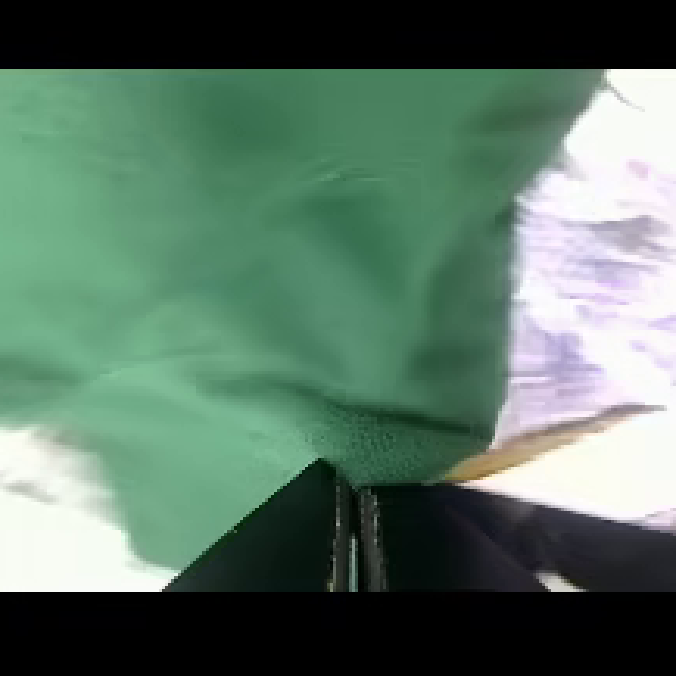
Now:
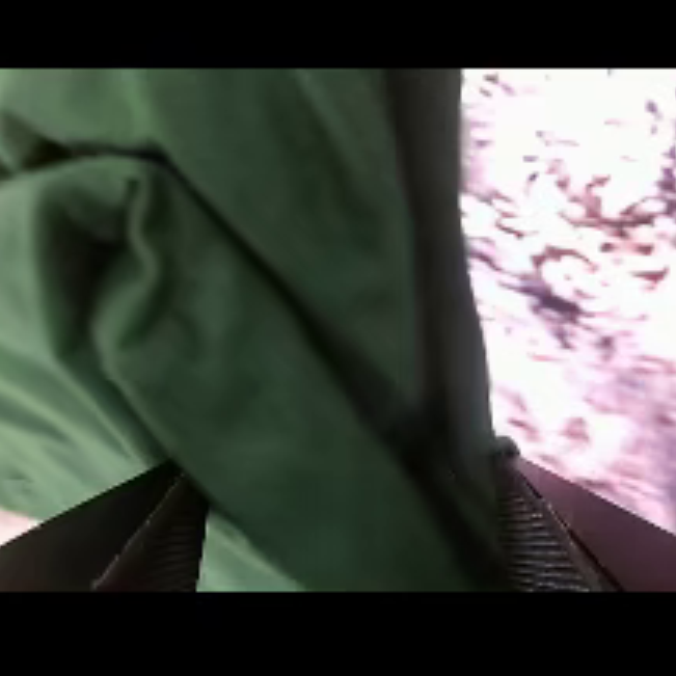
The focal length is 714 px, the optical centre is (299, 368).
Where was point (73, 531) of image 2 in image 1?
on the gripper
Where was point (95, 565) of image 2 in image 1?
on the gripper
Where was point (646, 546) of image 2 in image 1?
on the gripper
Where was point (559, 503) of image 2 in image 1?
on the gripper
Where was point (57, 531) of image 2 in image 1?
on the gripper
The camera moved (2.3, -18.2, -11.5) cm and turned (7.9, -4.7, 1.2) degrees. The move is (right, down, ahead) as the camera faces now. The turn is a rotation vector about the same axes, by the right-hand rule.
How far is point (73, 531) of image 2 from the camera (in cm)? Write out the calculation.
Match in image 1: it moves with the camera, so can't triangulate
Estimated depth ≈ 12.1 cm
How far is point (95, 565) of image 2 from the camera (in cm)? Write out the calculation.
Match in image 1: it moves with the camera, so can't triangulate
Estimated depth ≈ 11.9 cm
